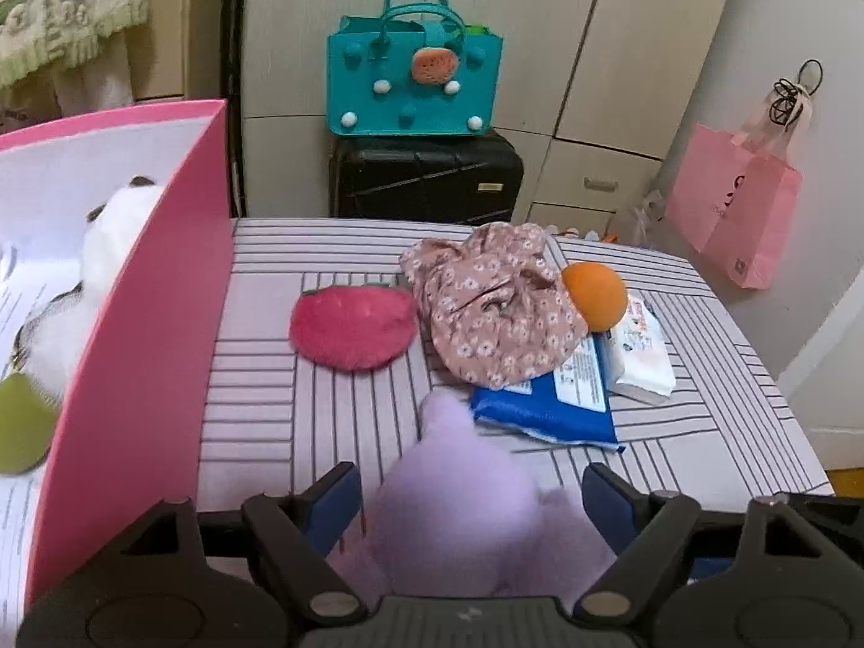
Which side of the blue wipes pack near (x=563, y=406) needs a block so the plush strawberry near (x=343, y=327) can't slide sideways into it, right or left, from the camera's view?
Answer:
left
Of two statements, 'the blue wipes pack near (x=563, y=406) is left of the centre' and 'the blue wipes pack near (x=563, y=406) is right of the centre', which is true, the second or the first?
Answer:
the second
